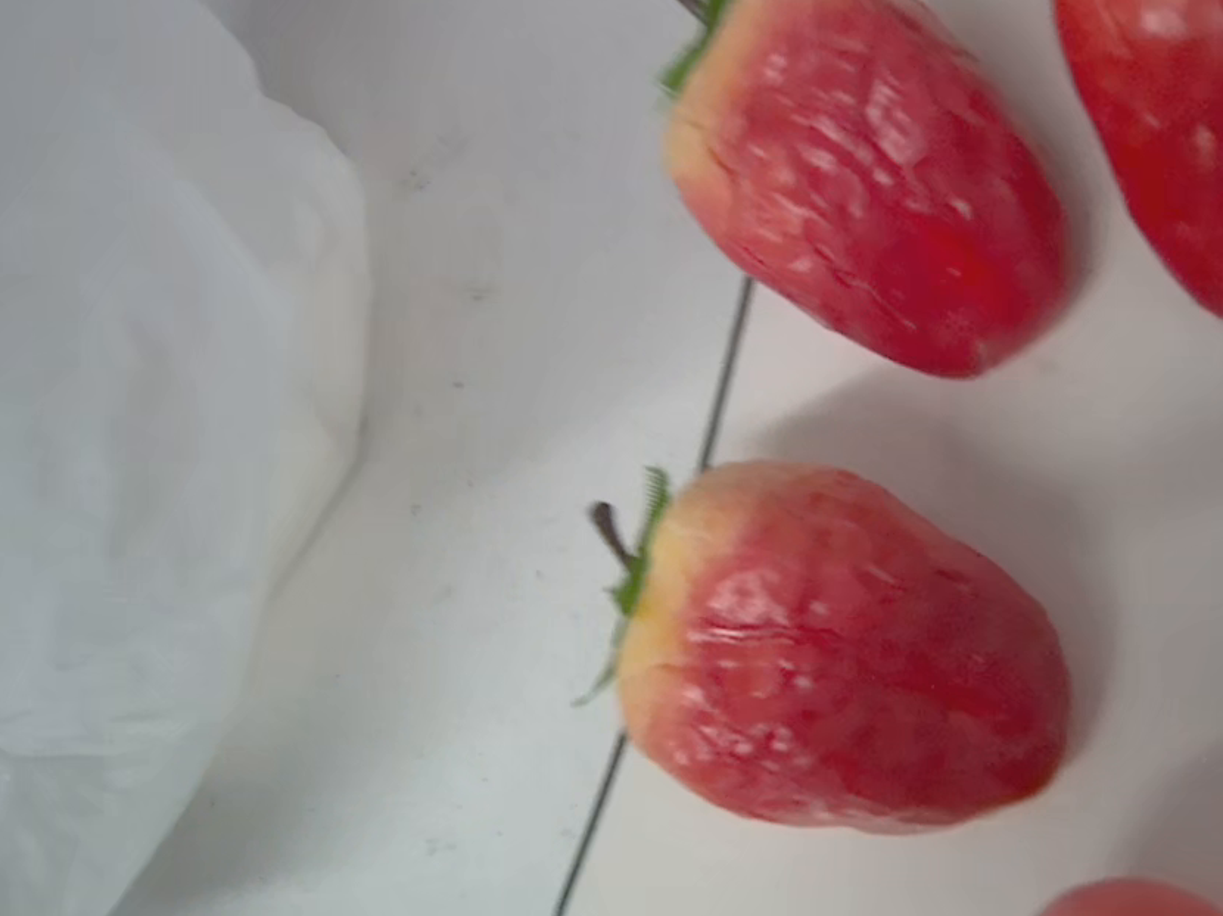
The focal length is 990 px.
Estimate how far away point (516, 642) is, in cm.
25.7
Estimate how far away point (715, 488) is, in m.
0.158
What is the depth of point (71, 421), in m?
0.194
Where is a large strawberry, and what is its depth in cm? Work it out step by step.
Pixel: (845, 152)
Opposite edges: (725, 251), (959, 49)
Size in the image = √((959 - 725)² + (251 - 49)²) = 309 px
Real size ≈ 4.7 cm
Depth = focal length × real size / size in the image = 990 × 4.7 / 309 = 15.1 cm
